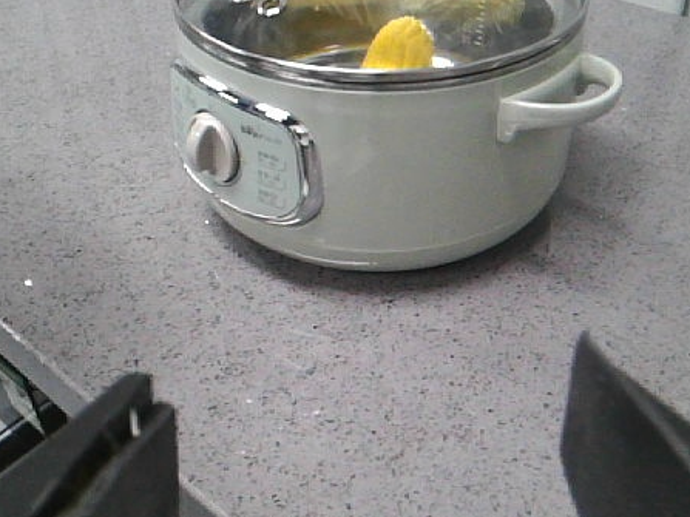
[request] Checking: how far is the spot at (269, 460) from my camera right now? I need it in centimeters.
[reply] Approximately 36.0 centimeters.
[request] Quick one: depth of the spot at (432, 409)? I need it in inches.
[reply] Around 14.9 inches.
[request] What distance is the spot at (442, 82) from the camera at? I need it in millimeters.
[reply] Around 353 millimeters.
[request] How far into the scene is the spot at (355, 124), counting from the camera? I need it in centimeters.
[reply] I'd estimate 36.2 centimeters.
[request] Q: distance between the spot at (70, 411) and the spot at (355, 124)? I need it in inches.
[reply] About 8.4 inches apart.
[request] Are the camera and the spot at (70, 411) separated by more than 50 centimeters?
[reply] No
